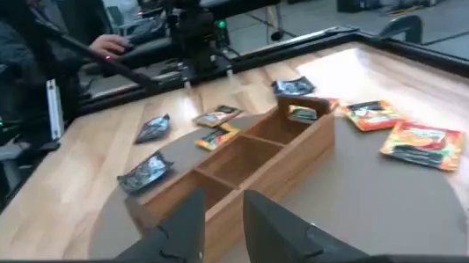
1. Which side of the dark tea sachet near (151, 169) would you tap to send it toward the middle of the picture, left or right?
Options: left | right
left
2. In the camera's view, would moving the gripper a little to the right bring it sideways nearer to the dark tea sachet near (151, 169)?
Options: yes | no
no
